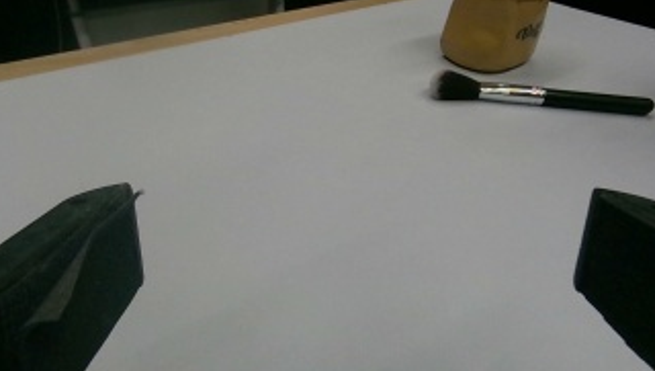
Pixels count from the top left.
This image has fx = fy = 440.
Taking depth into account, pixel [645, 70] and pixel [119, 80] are 43.7 cm apart.
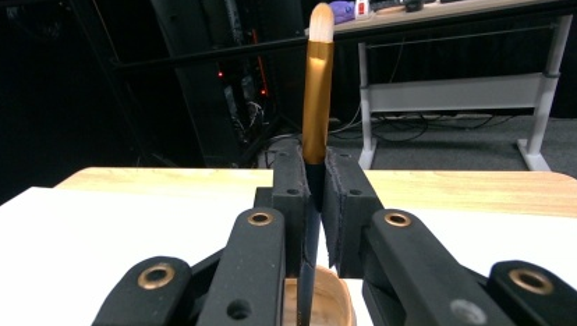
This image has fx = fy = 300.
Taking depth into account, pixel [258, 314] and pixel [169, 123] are 150.5 cm apart.
